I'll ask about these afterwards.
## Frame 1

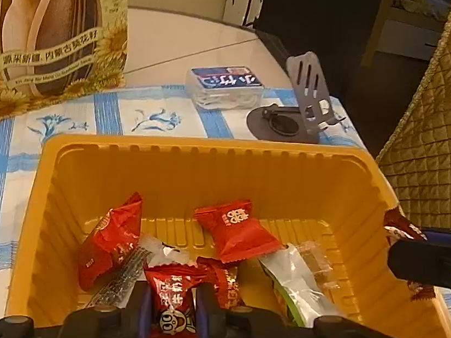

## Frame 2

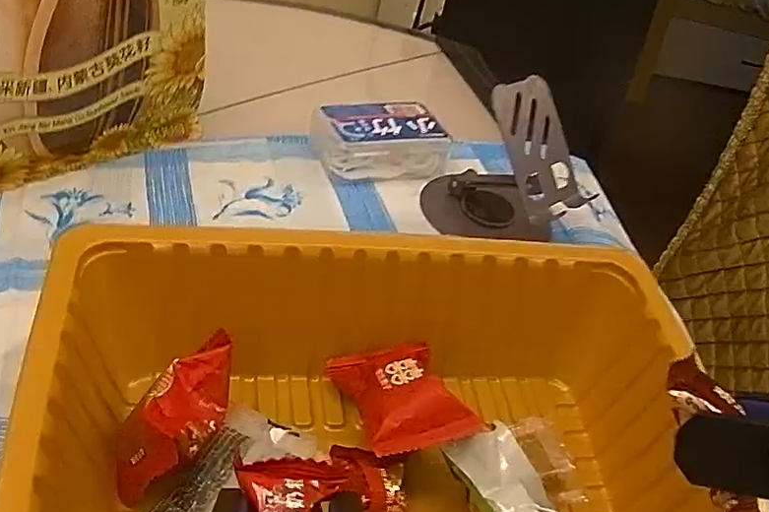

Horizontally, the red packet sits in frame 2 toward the left.
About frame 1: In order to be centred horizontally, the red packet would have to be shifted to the right.
